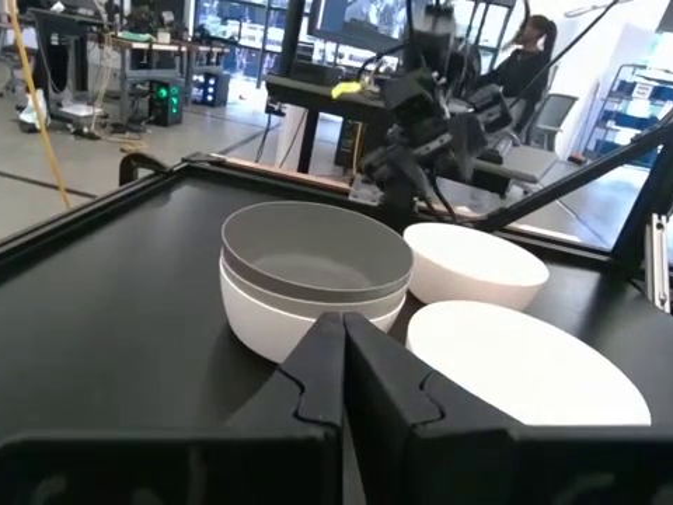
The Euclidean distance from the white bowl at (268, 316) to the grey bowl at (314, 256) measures 12.8 centimeters.
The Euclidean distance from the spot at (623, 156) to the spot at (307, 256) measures 53.4 centimeters.
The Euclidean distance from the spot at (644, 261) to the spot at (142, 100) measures 510.1 centimeters.
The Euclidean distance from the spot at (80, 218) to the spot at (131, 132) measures 453.8 centimeters.
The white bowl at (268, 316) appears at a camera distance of 33.9 centimeters.
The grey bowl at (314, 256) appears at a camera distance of 45.6 centimeters.
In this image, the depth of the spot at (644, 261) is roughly 72.0 centimeters.
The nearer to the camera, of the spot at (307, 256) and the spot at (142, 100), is the spot at (307, 256).
